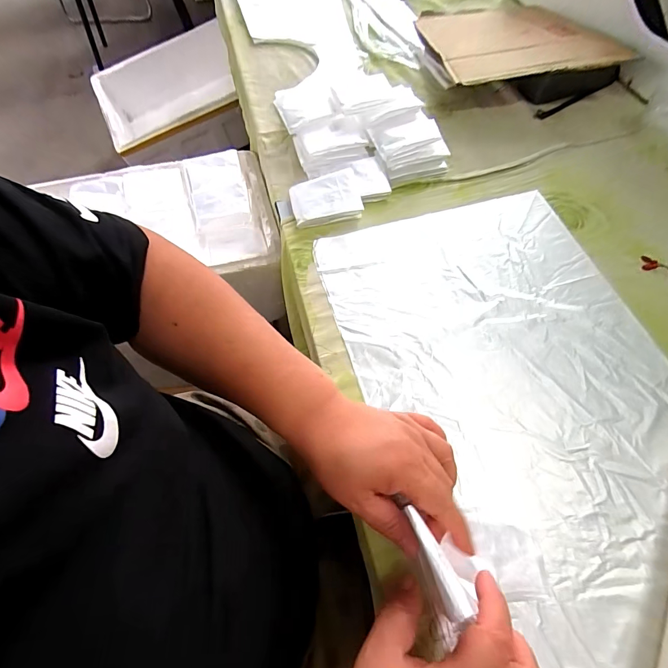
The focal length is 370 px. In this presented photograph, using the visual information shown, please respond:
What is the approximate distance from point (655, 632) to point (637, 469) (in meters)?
0.121

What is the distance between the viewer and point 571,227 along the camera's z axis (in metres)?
0.482

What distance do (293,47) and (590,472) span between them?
0.822m

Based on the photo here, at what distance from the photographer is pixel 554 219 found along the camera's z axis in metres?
0.487

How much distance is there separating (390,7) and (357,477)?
994 mm

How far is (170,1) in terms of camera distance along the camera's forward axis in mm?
1955

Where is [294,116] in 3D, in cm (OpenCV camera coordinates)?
(-5.9, -31.0, 53.4)

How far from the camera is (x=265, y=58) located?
0.713m

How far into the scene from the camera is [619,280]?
0.446m

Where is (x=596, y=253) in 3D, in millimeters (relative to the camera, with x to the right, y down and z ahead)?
(312, -95, 466)

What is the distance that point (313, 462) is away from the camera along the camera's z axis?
0.284 metres

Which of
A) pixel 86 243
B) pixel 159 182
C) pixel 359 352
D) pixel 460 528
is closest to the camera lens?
pixel 86 243

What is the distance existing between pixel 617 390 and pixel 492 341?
0.393 feet

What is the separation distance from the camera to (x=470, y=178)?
1.713 feet

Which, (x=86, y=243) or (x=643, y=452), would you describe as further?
(x=643, y=452)

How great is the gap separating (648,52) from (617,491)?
56.9 centimetres

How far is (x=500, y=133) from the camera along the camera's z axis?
57.0 centimetres

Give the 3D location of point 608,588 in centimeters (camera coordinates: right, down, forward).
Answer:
(21.3, 20.0, 29.3)

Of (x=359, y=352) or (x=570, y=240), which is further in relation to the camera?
(x=570, y=240)

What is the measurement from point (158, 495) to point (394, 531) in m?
0.179

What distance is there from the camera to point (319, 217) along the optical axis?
1.566 feet

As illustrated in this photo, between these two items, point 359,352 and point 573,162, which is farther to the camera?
point 573,162

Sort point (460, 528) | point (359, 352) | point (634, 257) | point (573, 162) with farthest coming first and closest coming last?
point (573, 162)
point (634, 257)
point (359, 352)
point (460, 528)
